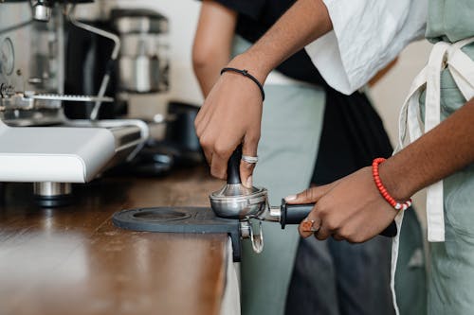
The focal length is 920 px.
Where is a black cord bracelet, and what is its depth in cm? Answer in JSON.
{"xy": [247, 76], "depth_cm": 107.9}
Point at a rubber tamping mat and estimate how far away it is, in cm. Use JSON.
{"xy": [179, 222], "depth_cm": 102.7}
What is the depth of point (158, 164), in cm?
156.4
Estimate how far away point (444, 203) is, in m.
1.082
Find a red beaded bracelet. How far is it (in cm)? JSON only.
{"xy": [384, 189], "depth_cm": 103.3}
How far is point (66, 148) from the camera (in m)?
1.099
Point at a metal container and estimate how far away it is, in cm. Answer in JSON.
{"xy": [142, 50], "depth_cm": 202.5}
